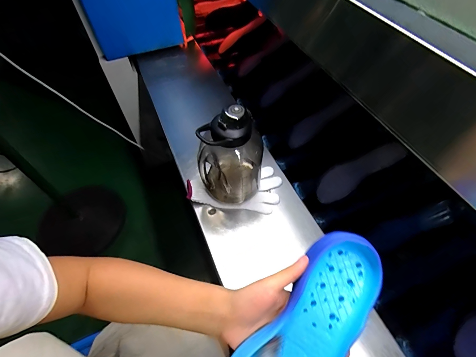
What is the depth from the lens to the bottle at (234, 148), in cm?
56.8
